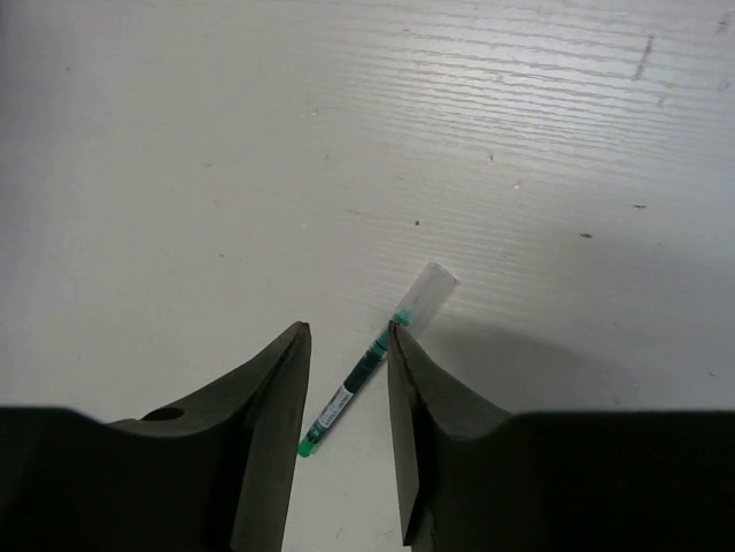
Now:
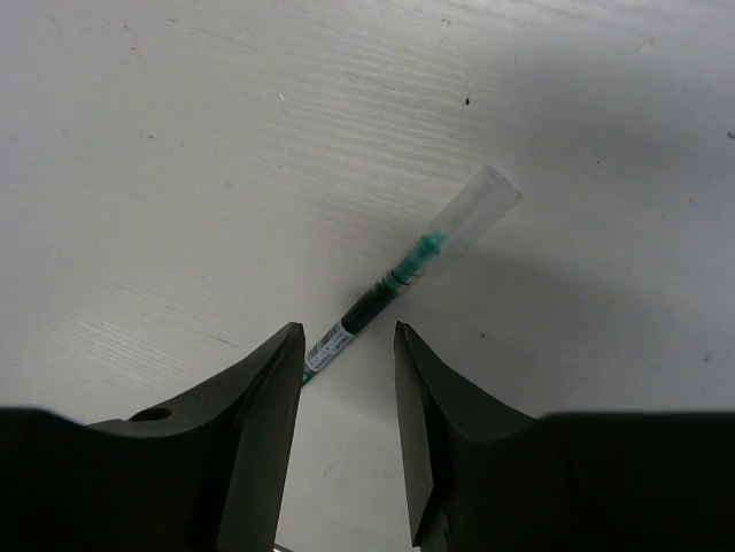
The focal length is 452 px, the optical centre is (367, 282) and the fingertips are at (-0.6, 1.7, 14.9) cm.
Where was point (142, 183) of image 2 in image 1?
[213, 286]
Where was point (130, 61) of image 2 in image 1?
[213, 208]
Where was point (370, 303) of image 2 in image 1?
[363, 366]
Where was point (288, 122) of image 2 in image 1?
[308, 241]
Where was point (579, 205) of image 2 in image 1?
[497, 286]
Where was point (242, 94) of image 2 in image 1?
[280, 225]
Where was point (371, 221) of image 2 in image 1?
[362, 306]
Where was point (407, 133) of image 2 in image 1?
[382, 245]
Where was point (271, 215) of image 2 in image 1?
[296, 305]
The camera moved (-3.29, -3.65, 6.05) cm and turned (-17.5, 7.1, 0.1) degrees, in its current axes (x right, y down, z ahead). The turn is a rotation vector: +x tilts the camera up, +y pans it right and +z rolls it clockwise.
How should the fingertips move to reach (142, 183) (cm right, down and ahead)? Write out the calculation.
Match in image 1: (213, 286)
Lens distortion: small
Without the rotation = (213, 286) rotated by (17.5, -7.1, -0.1) degrees = (138, 140)
Shift in y = 140 − 183 = -43 px
Pixels from centre = 140 − 282 = -142 px
Depth = (focal length × move down − pixels from centre × move ahead) ÷ shift = (452 × (-3.65) − (-142) × 6.05) ÷ (-43) = (-1649.8 − (-859.1)) ÷ (-43) = -790.7 ÷ (-43) = 18.4 cm
Right of the camera ≈ -9.3 cm
Down from the camera ≈ -4.1 cm
From the fingertips = (right, down, depth) − fingertips = (-9.3, -4.1, 18.4) − (-0.6, 1.7, 14.9) = (-8.7, -5.8, 3.5) cm
Would the fingertips close on that exact spot? no
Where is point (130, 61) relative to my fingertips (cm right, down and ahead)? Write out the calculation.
Match in image 1: (213, 208)
Lens distortion: small, but there's too little parallax to triangulate reliably
Depth by eye ≈ 16.5 cm
Right of the camera ≈ -8.8 cm
Down from the camera ≈ -8.2 cm
From the fingertips = (right, down, depth) − fingertips = (-8.8, -8.2, 16.5) − (-0.6, 1.7, 14.9) = (-8.2, -9.9, 1.6) cm
Would the fingertips close on that exact spot? no
